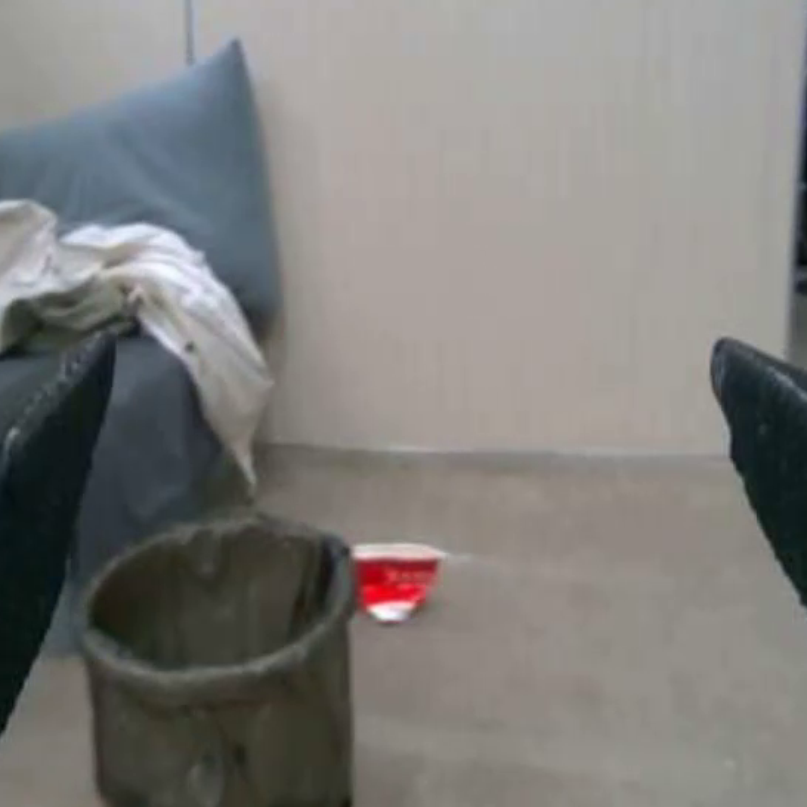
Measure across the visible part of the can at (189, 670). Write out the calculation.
Physical size ≈ 21.5 cm
Edge pixels: (86, 670), (350, 672)
Size in pixels = √((350 − 86)² + (672 − 670)²) = 264 px
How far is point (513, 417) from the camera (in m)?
1.629
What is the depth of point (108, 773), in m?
0.599
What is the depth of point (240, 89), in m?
1.537
